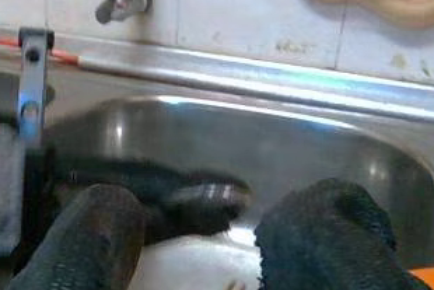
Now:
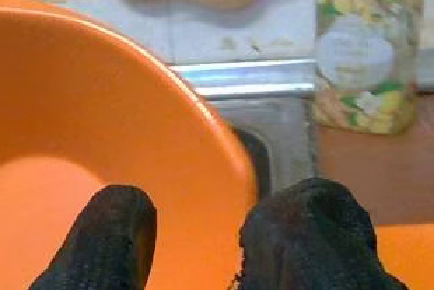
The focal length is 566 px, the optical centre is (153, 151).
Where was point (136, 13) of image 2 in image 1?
[310, 11]
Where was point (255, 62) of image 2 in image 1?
[421, 85]
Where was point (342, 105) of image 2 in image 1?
out of view
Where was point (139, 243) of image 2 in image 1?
on the gripper
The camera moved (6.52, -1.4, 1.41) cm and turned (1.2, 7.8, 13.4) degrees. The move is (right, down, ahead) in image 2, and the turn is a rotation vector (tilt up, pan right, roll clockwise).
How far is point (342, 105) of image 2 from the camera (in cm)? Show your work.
Same point in image 1: out of view, so can't triangulate
Estimated depth ~ 45.9 cm
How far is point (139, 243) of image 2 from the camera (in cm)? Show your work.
Same point in image 1: it moves with the camera, so can't triangulate
Estimated depth ~ 8.5 cm
